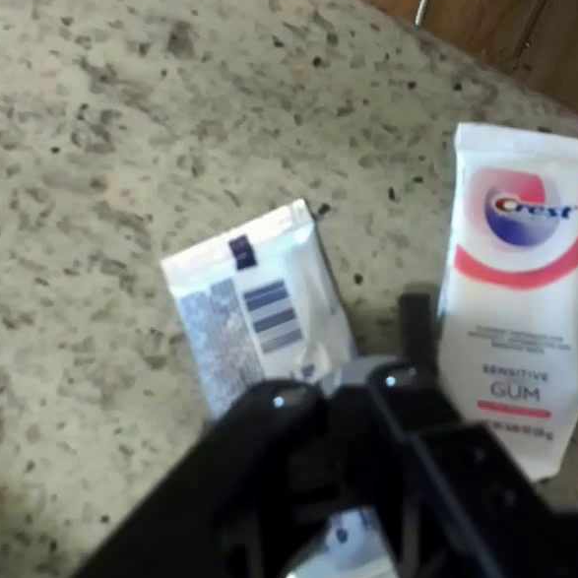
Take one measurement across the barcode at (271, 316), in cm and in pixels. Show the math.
Physical size ≈ 1.5 cm
Opposite edges: (261, 287), (283, 347)
Size in the image = √((283 − 261)² + (347 − 287)²) = 64 px
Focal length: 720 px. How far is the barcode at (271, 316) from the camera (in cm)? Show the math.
Distance = focal length × physical size / size in the image = 720 × 1.5 / 64 = 16.9 cm
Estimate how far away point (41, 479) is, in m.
0.166
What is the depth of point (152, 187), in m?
0.175
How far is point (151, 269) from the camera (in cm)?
17.3
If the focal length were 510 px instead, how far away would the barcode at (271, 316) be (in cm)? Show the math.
Distance = focal length × physical size / size in the image = 510 × 1.5 / 64 = 12.0 cm
